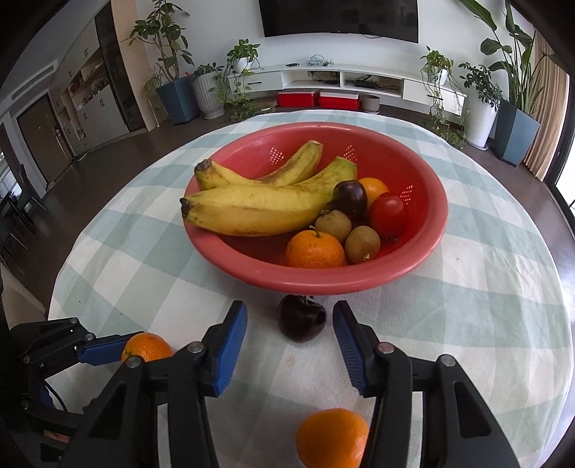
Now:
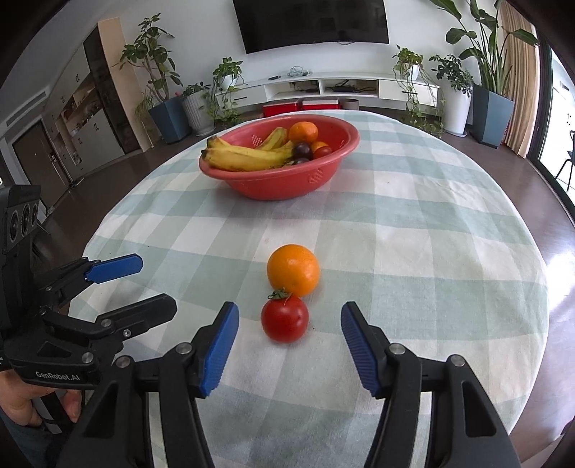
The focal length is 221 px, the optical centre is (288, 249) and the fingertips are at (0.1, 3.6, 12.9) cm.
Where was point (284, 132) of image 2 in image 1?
[319, 150]
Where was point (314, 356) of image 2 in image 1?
out of view
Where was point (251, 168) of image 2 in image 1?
[269, 230]
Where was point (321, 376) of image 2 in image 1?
out of view
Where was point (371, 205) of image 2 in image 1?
[440, 304]
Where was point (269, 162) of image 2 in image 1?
[299, 214]
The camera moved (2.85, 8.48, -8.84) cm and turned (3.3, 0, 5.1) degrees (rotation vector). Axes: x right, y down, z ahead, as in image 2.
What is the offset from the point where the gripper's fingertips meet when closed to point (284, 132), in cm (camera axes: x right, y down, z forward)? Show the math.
Match in image 1: (319, 150)
Lens distortion: too large to triangulate
Depth ≈ 29.4 cm
Right of the camera ≈ -0.7 cm
Down from the camera ≈ -17.3 cm
From the fingertips = (right, down, depth) − fingertips = (-0.7, -17.3, 29.4) − (0.1, 3.6, 12.9) = (-0.8, -20.9, 16.5) cm
If I closed now, would that point be between the fingertips? no
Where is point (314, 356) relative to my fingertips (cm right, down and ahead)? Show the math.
Match in image 1: out of view, so can't triangulate
Depth ≈ 13.5 cm
Right of the camera ≈ 1.7 cm
Down from the camera ≈ 7.1 cm
From the fingertips = (right, down, depth) − fingertips = (1.7, 7.1, 13.5) − (0.1, 3.6, 12.9) = (1.6, 3.5, 0.6) cm
If I closed now, would that point be between the fingertips? no
